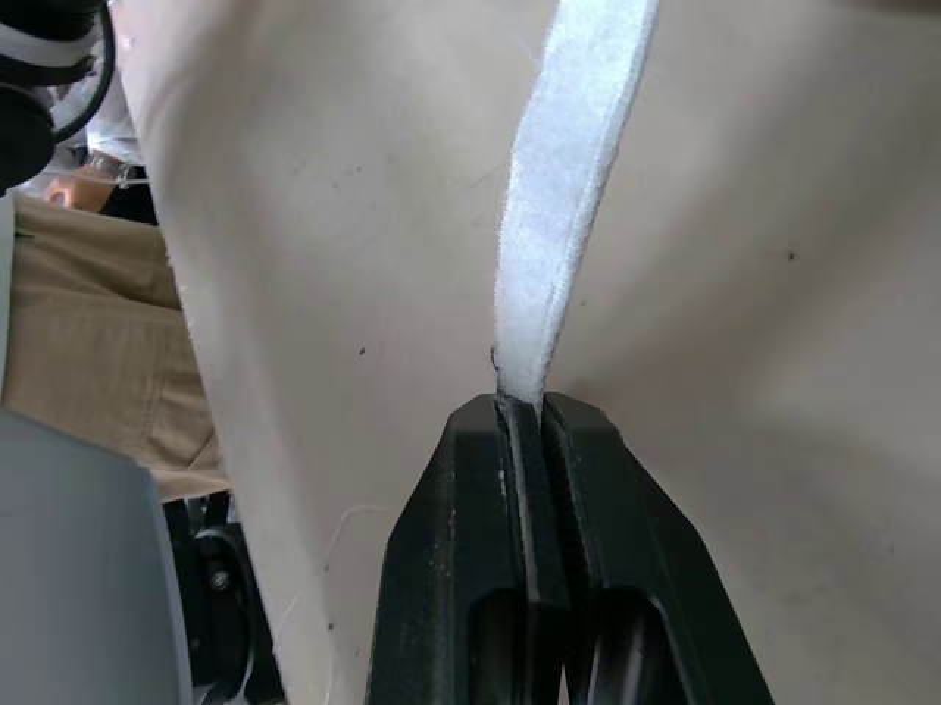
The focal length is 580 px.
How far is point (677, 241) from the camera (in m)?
0.09
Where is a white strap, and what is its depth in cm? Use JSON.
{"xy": [596, 44], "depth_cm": 8.2}
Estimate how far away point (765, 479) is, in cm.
8.2
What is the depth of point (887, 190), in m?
0.08
